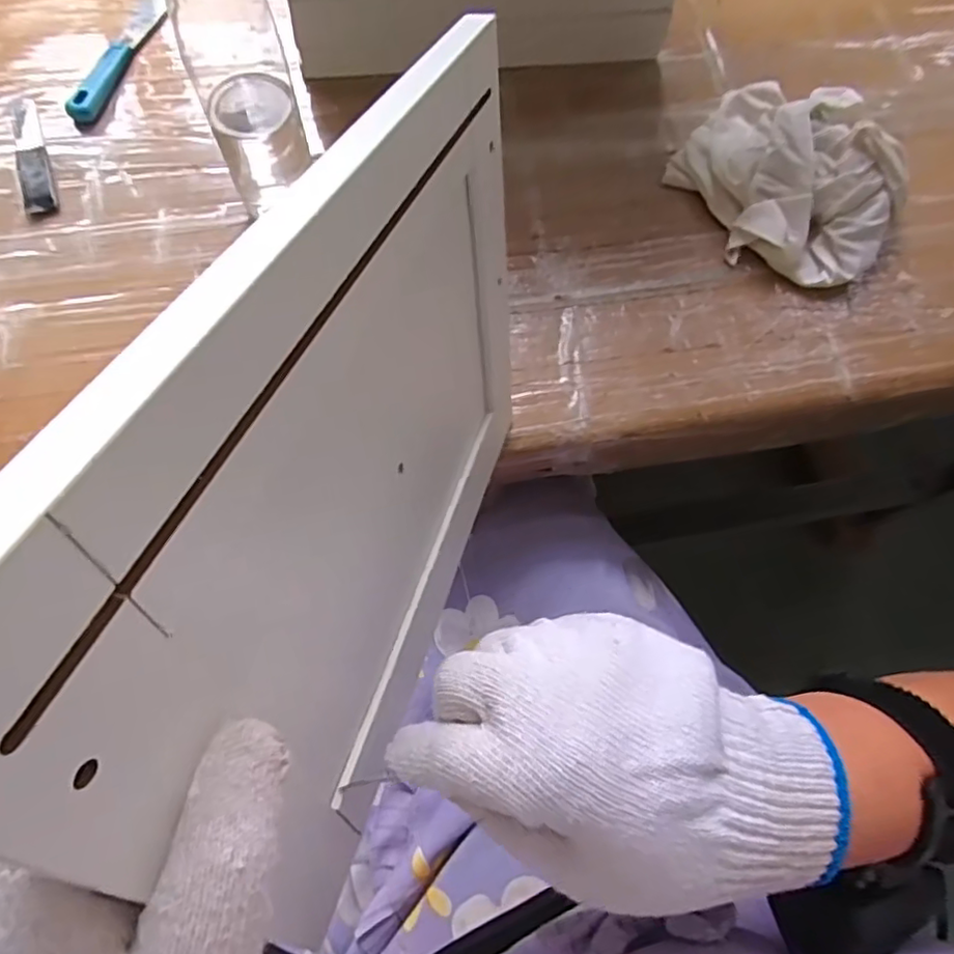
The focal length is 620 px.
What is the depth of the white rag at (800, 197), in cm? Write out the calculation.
Edges: (662, 181), (908, 181)
Physical span ≈ 17.8 cm
Span in pixels = 908 − 662 = 246 px
Depth = focal length × physical span / span in pixels = 620 × 17.8 / 246 = 44.9 cm
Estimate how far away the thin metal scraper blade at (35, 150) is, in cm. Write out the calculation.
Edges: (19, 98), (45, 215)
Physical span ≈ 8.7 cm
Span in pixels = √((45 − 19)² + (215 − 98)²) = 120 px
Depth = focal length × physical span / span in pixels = 620 × 8.7 / 120 = 45.0 cm
